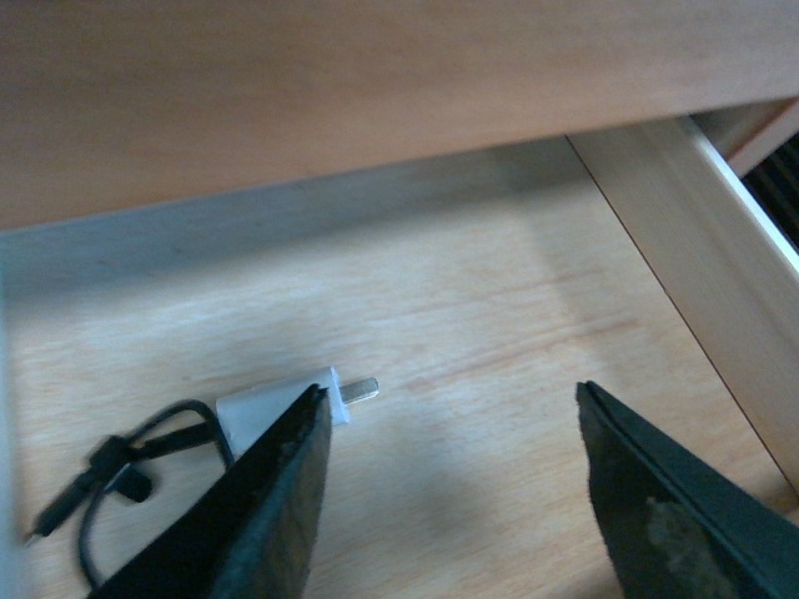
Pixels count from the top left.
What's the distance from my viewpoint to the prongs at (362, 388)?
1. 15 inches 2. 24 inches 3. 10 inches
3. 10 inches
How far sideways must you move the gripper to be aligned with the prongs at (362, 388)?
1. left by 1 inch 2. right by 1 inch
1. left by 1 inch
